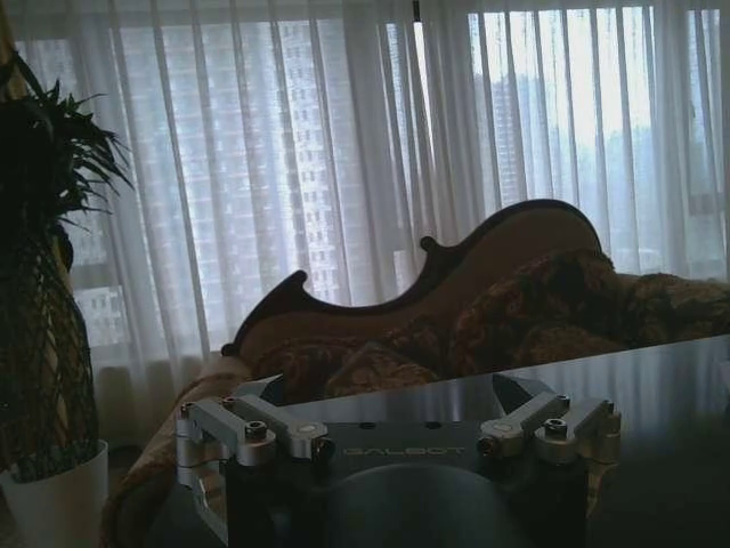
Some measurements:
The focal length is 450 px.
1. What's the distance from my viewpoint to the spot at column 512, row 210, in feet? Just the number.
6.3
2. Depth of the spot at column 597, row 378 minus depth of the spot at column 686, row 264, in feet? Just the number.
-7.2
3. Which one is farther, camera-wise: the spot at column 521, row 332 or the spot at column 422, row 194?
spot at column 422, row 194
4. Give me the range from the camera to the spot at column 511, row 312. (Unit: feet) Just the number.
5.5
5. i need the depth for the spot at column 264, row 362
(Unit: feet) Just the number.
5.1
